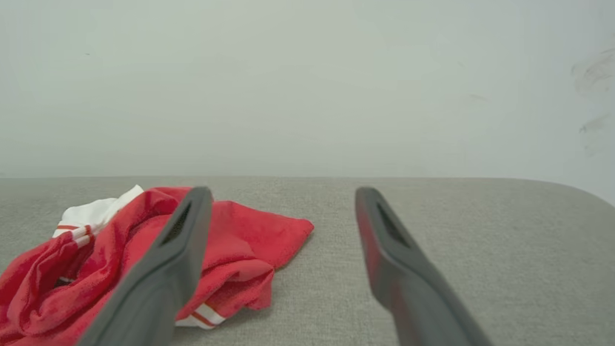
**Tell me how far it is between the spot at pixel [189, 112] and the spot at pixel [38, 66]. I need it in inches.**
11.2 in

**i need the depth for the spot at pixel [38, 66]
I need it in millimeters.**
606 mm

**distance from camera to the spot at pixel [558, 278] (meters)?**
0.314 m

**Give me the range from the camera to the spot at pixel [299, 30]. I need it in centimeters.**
57.9 cm

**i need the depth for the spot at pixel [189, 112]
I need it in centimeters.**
63.5 cm

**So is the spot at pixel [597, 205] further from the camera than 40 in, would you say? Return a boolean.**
False

